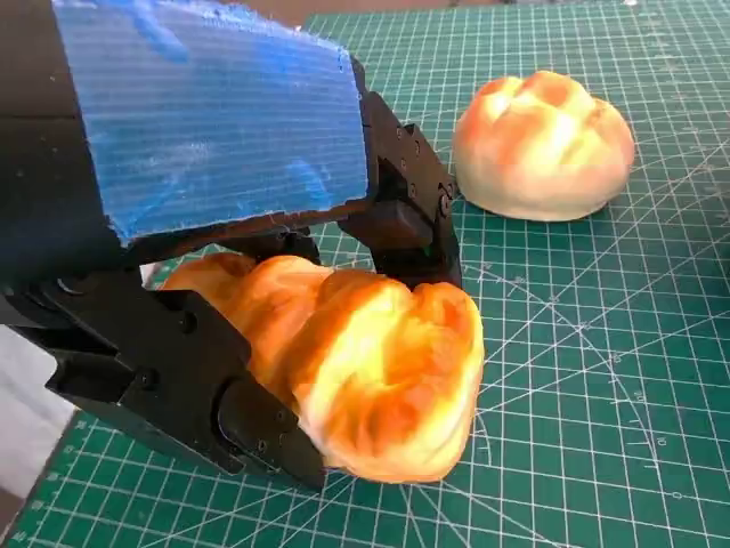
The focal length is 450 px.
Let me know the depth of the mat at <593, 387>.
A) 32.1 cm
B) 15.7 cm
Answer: B)
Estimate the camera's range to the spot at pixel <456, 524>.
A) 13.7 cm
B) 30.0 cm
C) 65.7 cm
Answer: A)
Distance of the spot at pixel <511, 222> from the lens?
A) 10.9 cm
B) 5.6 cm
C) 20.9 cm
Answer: C)
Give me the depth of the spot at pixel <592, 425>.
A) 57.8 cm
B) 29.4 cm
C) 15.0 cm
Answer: C)
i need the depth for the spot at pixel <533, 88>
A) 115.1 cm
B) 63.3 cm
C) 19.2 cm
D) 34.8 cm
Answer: C)
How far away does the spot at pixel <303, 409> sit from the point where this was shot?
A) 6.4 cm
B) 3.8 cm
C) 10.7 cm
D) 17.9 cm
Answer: C)
